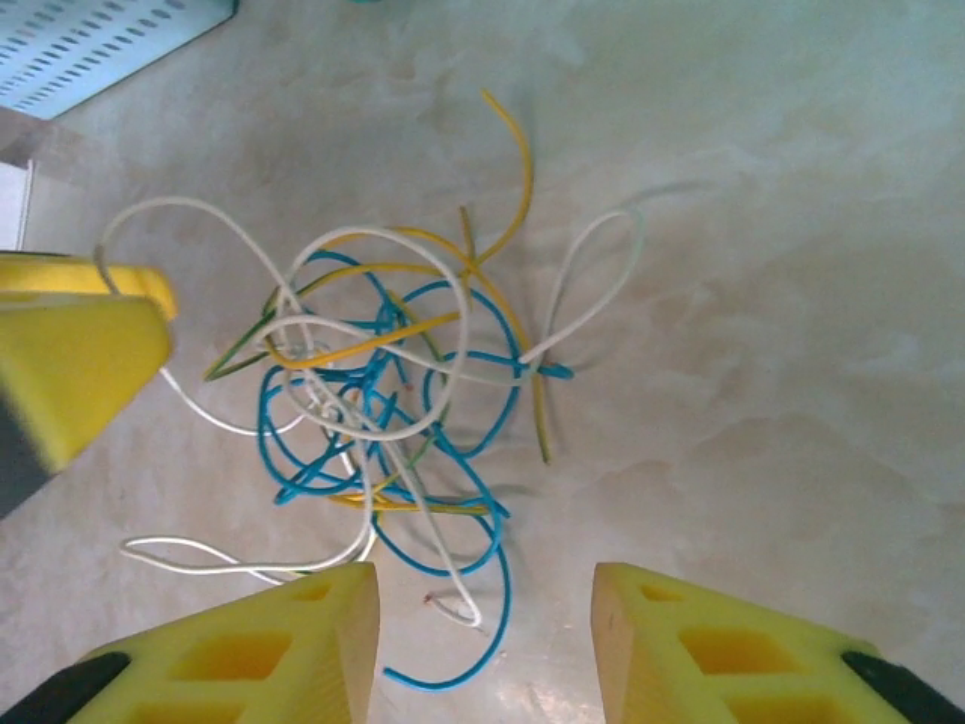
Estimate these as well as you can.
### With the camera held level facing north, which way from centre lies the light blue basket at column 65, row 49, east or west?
west

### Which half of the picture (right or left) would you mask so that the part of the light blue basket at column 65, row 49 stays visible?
right

